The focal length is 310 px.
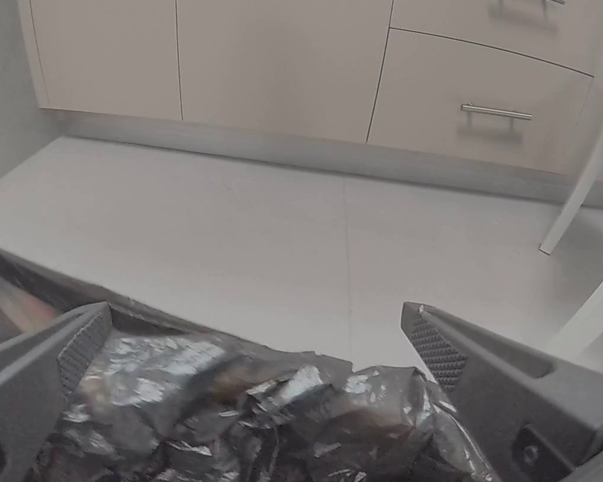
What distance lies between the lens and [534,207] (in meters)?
0.69

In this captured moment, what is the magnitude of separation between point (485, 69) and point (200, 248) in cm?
58.1

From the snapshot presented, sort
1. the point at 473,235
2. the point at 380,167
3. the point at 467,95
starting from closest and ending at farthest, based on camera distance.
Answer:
the point at 467,95 → the point at 473,235 → the point at 380,167

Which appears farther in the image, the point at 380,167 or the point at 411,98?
the point at 380,167

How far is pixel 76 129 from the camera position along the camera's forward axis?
2.139ft

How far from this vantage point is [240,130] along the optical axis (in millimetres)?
634

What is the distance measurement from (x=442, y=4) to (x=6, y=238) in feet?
2.79

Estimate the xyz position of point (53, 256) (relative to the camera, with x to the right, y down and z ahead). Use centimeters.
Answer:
(-39.4, 4.8, 41.0)

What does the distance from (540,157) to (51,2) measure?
109.0 cm

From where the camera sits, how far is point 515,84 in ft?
1.53

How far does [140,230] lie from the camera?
486 millimetres

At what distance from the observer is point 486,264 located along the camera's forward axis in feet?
1.76

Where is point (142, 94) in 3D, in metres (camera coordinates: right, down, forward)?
(-0.323, -0.287, 0.521)

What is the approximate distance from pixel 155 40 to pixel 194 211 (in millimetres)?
336

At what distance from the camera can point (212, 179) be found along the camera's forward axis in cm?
61.8

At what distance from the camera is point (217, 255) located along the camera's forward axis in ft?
1.57

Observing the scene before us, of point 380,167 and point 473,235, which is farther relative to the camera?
point 380,167

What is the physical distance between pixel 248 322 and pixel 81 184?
0.46 metres

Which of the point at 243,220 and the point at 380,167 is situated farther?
the point at 380,167

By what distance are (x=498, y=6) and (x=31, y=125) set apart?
102.1 cm

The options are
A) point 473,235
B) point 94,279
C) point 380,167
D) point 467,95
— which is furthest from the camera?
point 380,167

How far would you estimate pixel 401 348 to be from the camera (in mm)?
412

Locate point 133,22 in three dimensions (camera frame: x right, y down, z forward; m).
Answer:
(-0.307, -0.391, 0.415)
